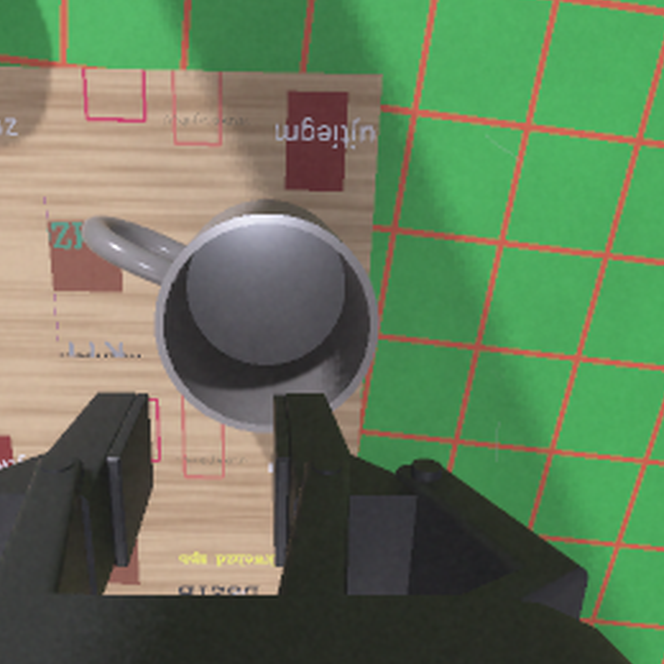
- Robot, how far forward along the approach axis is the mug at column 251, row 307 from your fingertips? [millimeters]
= 165
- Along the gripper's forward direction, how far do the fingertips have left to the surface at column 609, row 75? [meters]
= 0.174
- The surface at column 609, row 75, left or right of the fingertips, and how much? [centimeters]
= right 15.5
